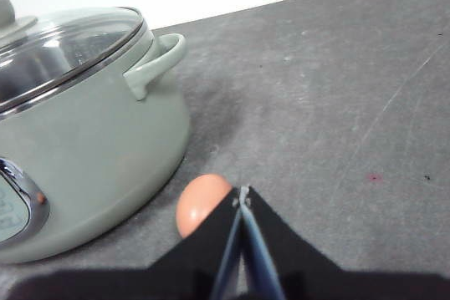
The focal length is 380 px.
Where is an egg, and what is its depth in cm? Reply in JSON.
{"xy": [203, 194], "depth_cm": 27.3}
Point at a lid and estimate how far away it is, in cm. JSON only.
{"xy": [21, 45], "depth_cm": 32.5}
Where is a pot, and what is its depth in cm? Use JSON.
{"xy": [79, 120], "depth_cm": 26.1}
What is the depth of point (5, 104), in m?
0.239
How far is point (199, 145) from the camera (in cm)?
39.9
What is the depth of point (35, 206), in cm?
26.0
